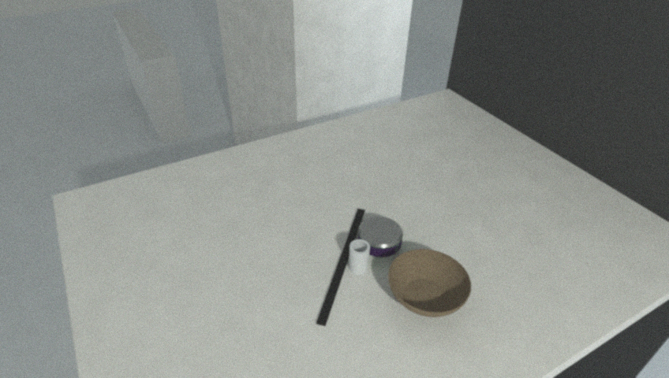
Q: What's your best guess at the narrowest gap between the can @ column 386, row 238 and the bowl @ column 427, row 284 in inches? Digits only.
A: 1.6
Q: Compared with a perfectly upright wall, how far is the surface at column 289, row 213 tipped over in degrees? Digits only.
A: 90
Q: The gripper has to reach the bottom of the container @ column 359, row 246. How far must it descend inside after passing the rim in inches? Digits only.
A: 2.0
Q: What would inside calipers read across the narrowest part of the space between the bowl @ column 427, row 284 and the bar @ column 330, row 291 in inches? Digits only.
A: 3.5
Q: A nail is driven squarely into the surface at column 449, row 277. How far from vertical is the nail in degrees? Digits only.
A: 47
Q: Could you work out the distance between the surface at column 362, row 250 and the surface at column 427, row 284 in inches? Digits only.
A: 5.0
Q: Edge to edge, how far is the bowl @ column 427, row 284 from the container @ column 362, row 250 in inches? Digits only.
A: 1.8
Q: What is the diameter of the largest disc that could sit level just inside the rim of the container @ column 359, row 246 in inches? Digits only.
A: 1.1
